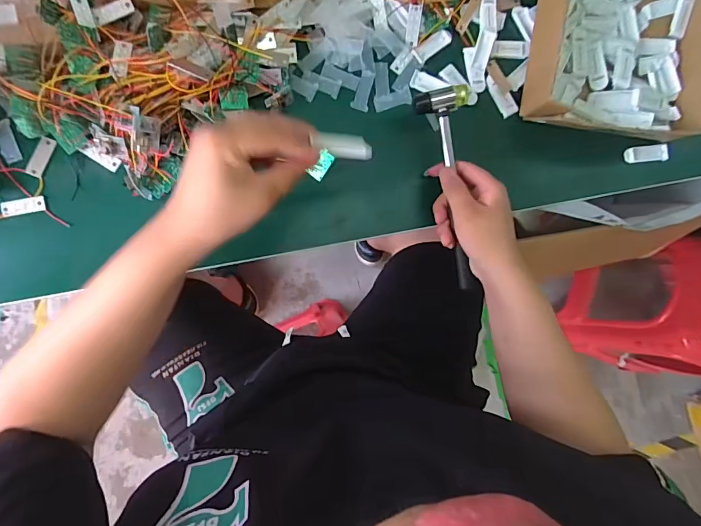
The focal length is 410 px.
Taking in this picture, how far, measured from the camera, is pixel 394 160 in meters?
0.51

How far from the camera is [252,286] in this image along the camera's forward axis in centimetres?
120.4

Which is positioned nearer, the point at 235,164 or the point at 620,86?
the point at 235,164

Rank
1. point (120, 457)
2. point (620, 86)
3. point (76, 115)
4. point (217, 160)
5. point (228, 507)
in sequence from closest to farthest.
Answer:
point (228, 507) < point (217, 160) < point (76, 115) < point (620, 86) < point (120, 457)

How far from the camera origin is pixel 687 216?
28.52 inches

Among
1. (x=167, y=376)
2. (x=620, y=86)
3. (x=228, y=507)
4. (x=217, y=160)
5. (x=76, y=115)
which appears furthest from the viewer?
(x=167, y=376)

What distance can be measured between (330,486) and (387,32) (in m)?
0.50

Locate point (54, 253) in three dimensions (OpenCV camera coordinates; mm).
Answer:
(-341, -11, 446)

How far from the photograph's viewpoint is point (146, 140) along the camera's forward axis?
40.8 centimetres

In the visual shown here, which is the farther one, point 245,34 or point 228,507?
point 245,34

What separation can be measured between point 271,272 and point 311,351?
59.0cm

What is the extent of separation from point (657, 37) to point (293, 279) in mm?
949

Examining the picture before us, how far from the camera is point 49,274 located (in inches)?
17.68

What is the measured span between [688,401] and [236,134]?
1.78m

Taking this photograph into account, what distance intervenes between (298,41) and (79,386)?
0.44 m

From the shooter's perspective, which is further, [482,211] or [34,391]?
[482,211]

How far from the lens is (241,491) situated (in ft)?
0.90

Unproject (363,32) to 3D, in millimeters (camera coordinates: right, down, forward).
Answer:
(14, -281, 497)

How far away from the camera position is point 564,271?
131.6cm

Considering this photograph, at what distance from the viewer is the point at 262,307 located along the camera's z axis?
119.9cm

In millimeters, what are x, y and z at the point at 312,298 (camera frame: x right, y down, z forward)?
(-116, 105, 1199)

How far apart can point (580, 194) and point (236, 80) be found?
463 millimetres

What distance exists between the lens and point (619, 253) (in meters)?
1.09
